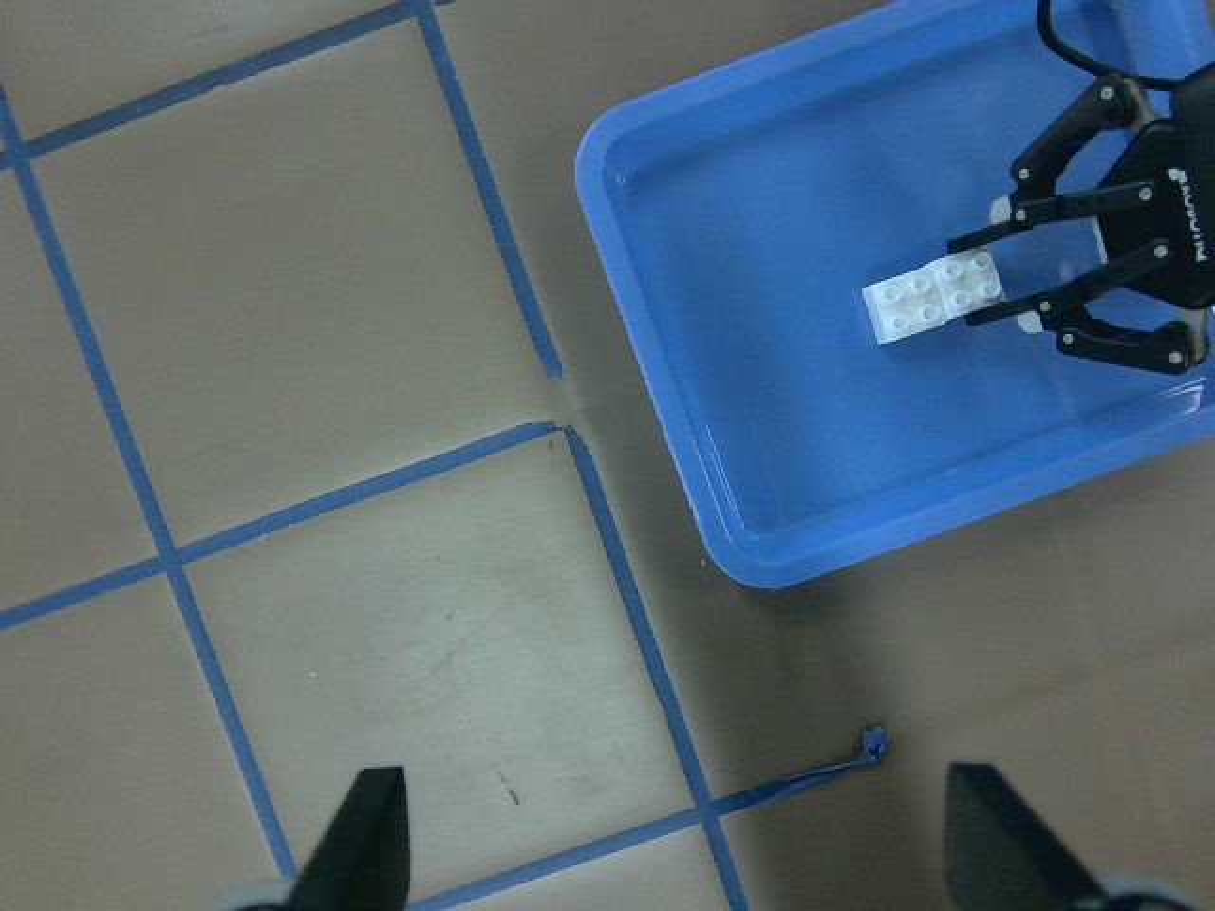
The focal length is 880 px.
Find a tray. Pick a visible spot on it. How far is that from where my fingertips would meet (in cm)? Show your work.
Where the fingertips would meet: pixel (680, 774), depth ≈ 16.0 cm
Tray: pixel (811, 169), depth ≈ 48.3 cm
Forward = object depth - fingertip depth = 48.3 - 16.0 = 32.3 cm
Right of the fingertips ≈ 9.7 cm
Down from the fingertips ≈ -21.6 cm
Distance = √(forward² + right² + down²) = √(32.3² + 9.7² + (-21.6)²) = 40.0 cm
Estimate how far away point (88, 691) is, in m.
0.505
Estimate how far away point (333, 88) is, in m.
0.485
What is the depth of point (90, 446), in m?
0.498
